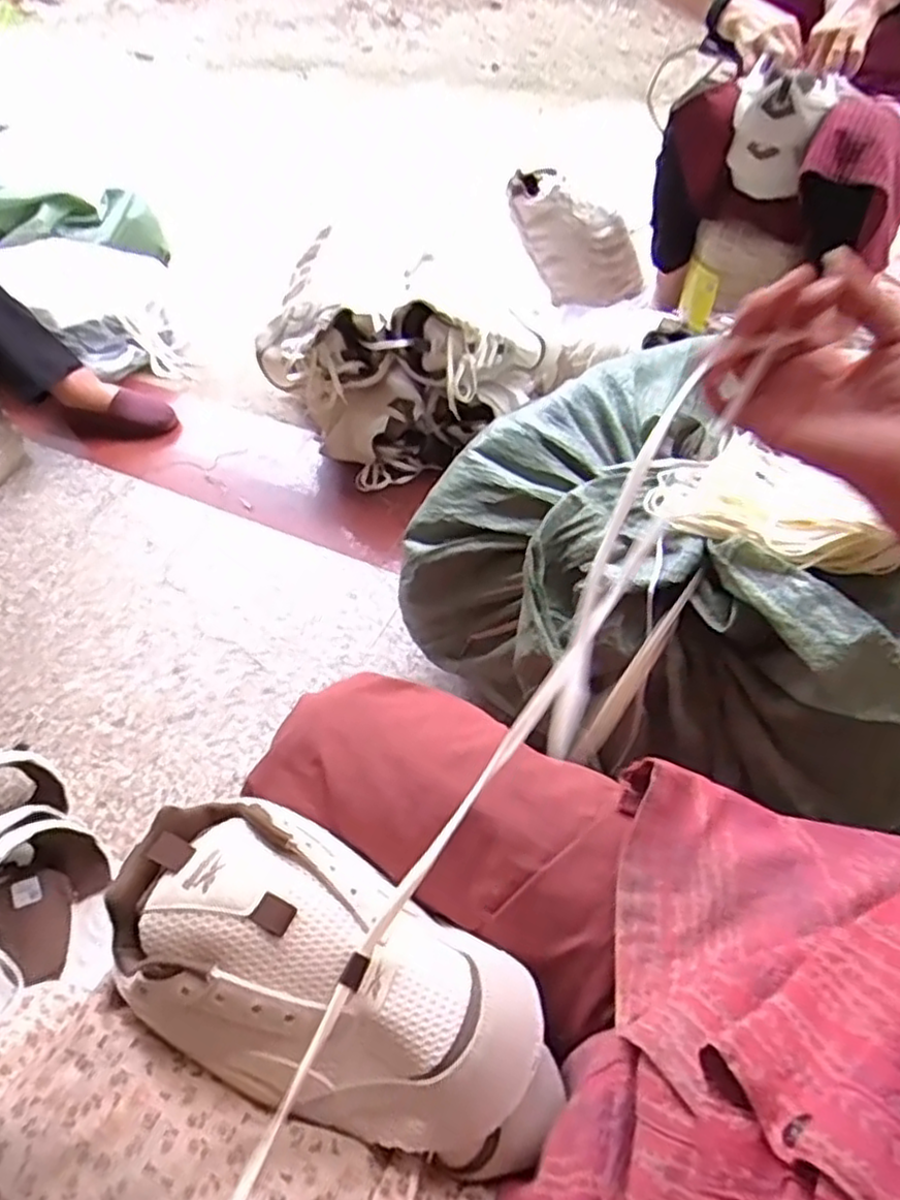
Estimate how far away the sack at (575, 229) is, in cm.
152.8
